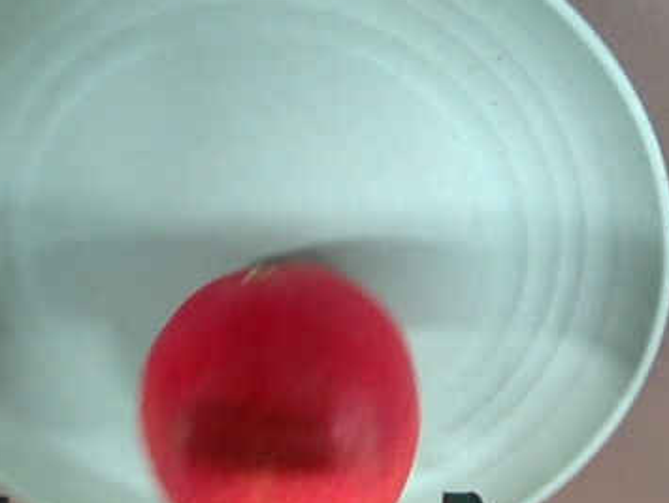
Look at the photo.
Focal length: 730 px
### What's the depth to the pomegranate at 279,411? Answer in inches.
6.7

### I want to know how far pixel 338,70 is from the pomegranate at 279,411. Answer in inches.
3.4

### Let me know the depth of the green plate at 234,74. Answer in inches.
7.3

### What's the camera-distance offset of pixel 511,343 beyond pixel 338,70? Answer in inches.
1.4

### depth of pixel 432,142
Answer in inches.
7.6

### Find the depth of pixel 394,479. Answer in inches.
7.2

